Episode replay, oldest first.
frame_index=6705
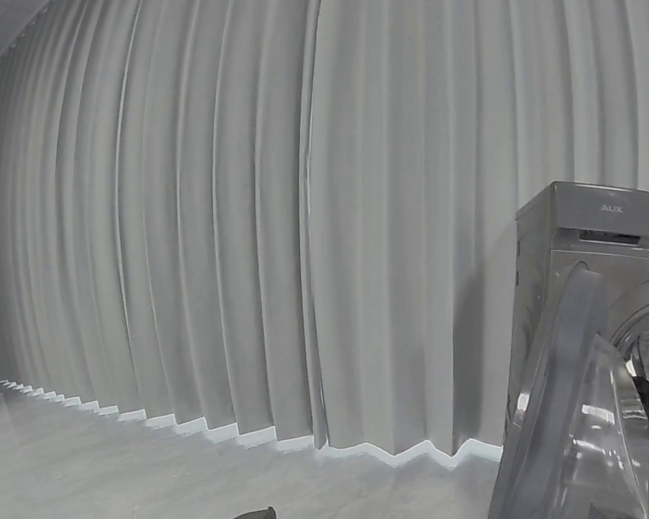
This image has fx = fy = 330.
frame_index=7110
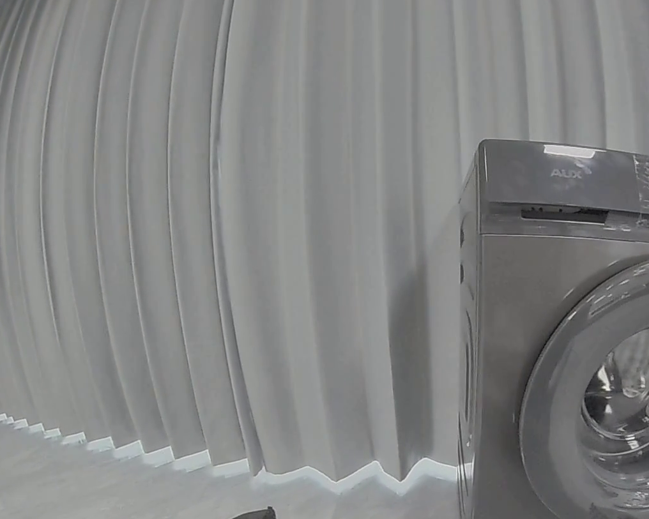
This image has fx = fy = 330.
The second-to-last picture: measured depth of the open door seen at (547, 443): 18.0 centimeters
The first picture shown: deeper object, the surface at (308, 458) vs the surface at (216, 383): The surface at (216, 383)
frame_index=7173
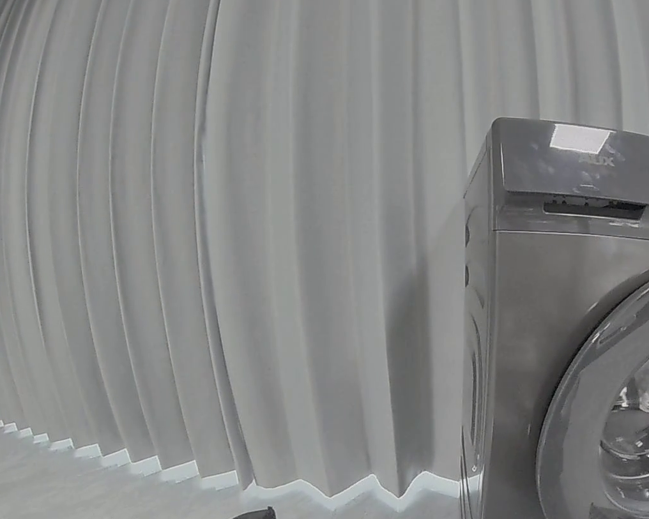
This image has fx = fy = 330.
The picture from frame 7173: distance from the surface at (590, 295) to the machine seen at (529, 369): 10.9 centimeters
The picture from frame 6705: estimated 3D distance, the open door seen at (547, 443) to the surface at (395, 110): 100.3 centimeters
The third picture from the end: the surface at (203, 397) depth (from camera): 132.0 centimeters
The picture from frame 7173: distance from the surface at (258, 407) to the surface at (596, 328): 85.1 centimeters
